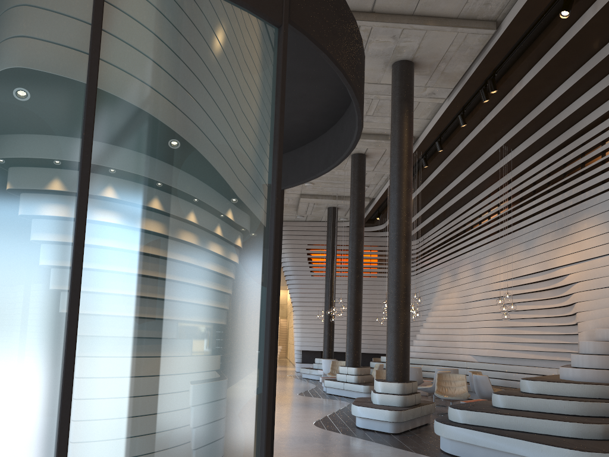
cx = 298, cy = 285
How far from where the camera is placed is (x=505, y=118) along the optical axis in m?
10.3

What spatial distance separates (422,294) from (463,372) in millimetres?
5400

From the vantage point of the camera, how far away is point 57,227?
1.39 metres

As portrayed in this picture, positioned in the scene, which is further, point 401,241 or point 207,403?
point 401,241

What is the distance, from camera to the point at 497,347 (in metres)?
12.8

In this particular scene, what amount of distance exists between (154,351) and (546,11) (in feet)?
27.0

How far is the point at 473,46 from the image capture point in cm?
828

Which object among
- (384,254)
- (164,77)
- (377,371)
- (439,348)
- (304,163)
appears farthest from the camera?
(384,254)

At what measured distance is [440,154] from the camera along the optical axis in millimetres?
12830

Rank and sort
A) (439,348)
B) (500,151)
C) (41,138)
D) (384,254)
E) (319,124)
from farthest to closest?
(384,254) → (439,348) → (500,151) → (319,124) → (41,138)

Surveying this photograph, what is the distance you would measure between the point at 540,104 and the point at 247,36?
9379mm

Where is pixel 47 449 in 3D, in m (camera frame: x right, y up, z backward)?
(-0.64, -0.42, -1.33)

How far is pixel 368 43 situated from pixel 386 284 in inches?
525

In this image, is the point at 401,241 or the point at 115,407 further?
the point at 401,241

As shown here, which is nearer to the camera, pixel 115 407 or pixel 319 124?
pixel 115 407

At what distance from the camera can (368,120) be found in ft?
37.7

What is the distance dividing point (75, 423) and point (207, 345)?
0.41 m

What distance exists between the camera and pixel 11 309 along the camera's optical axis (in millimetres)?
1329

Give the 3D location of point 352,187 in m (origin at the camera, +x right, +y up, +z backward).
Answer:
(1.35, 2.43, -13.10)

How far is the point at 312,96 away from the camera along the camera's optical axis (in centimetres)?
307

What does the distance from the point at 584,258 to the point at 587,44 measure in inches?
137

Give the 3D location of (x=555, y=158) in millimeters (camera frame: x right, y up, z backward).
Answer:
(5107, 2512, -10404)

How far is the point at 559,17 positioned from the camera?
7.48m
